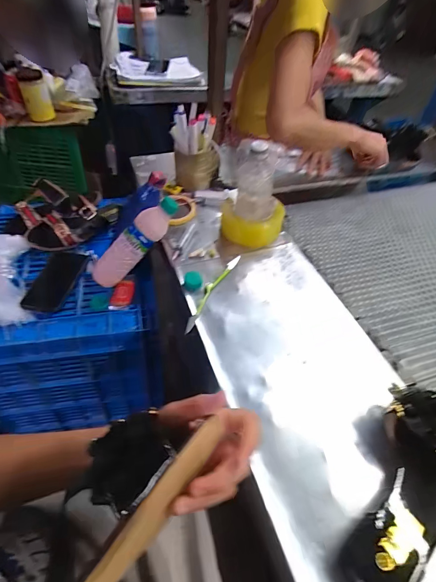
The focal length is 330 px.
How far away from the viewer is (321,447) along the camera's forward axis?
0.400 meters

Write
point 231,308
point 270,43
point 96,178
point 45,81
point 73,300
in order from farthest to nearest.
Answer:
point 96,178
point 45,81
point 270,43
point 73,300
point 231,308

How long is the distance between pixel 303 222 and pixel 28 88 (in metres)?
1.007

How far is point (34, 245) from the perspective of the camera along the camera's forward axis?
717 millimetres

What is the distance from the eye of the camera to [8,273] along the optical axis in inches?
25.82

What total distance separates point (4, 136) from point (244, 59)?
0.919 metres

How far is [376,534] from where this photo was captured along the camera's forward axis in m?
0.325

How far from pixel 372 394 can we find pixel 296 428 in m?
0.141

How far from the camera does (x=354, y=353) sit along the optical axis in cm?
50.9

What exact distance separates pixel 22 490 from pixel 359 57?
6.052 ft

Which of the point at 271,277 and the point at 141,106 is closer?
the point at 271,277

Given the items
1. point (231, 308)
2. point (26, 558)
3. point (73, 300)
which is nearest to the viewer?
point (26, 558)

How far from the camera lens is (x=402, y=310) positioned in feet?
1.932

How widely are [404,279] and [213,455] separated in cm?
53.5

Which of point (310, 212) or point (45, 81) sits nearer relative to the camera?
point (310, 212)

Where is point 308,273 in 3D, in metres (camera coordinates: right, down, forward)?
(0.162, -0.030, 0.589)

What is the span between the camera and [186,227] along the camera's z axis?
65.5 cm

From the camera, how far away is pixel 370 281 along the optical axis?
2.094ft

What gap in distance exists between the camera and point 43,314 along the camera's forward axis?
0.612m

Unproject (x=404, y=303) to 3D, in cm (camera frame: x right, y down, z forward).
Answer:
(34.0, 2.3, 60.1)

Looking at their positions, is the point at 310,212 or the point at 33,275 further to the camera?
the point at 310,212

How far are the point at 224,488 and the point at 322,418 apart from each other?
199 millimetres

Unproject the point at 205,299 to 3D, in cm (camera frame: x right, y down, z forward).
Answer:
(-2.1, 1.4, 53.8)
